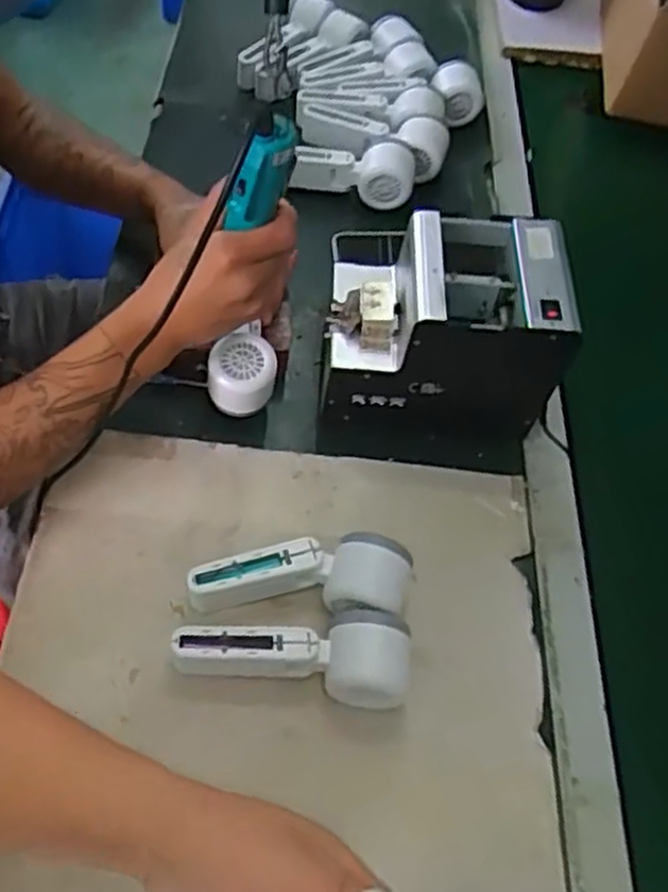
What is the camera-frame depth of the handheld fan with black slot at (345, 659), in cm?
55.6
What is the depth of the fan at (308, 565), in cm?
59.3
